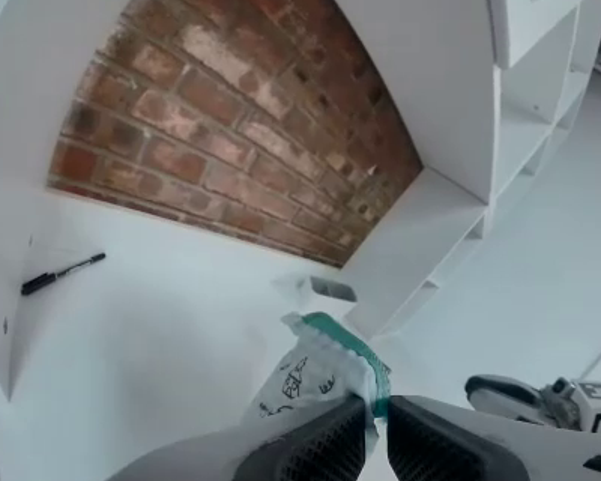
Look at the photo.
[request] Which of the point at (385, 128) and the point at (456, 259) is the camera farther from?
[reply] My answer is the point at (456, 259).
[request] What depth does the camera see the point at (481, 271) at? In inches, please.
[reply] Approximately 27.5 inches.
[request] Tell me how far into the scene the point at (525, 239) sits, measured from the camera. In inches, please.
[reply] I'd estimate 24.5 inches.
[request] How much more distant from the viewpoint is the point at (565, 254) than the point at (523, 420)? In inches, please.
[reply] Just about 15.9 inches.
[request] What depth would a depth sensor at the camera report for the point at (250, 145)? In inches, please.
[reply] 17.9 inches or so.
